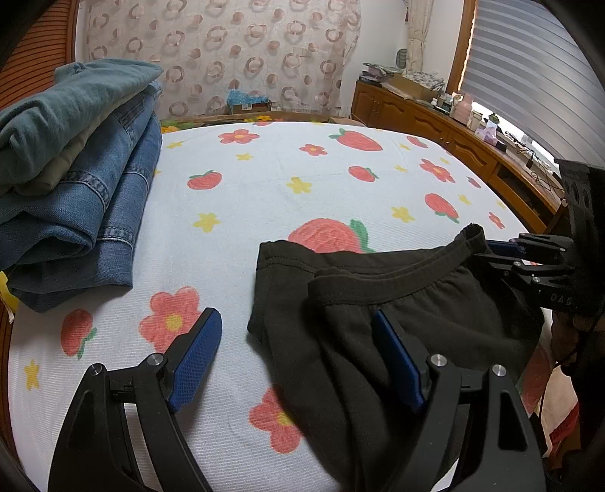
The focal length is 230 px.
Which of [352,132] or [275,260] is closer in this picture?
[275,260]

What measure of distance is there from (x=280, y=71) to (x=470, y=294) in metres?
2.03

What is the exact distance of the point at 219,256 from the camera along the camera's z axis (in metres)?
0.15

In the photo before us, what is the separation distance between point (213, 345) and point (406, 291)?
0.12 m

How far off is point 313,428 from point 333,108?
2.26 meters

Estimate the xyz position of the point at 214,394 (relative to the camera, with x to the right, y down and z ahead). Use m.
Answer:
(-0.040, 0.068, 0.096)

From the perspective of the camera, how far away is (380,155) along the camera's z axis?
0.994 ft

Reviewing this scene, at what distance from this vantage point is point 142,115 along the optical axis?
0.16 meters

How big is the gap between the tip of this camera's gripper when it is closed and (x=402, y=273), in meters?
0.07

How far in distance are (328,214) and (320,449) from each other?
0.17 metres

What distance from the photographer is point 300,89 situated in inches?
64.07

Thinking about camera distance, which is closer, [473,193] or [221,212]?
[221,212]

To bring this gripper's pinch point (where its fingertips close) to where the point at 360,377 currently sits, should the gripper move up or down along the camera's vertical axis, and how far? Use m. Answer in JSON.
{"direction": "down", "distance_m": 0.020}

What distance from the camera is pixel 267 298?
12.0 centimetres

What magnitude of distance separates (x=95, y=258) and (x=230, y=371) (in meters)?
0.11

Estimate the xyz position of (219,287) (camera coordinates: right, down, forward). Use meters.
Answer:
(-0.047, 0.020, 0.137)

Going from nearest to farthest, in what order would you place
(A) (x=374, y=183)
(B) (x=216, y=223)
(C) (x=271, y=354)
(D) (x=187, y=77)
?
(C) (x=271, y=354) → (B) (x=216, y=223) → (A) (x=374, y=183) → (D) (x=187, y=77)

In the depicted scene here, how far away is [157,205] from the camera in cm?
18.0

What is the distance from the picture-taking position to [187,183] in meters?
0.21

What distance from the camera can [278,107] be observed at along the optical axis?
1.70 m

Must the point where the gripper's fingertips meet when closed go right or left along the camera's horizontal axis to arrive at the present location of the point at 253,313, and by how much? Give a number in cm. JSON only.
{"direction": "left", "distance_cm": 2.2}

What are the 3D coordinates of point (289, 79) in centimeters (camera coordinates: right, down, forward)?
(-5.7, -144.7, 154.2)

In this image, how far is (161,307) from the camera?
12.2 centimetres

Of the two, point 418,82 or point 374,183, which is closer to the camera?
point 374,183

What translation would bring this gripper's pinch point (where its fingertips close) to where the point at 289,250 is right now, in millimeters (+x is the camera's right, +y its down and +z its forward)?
(-4, -38, 3)

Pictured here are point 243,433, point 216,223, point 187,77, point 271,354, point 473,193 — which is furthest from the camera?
point 187,77

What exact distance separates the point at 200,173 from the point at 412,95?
1.89 m
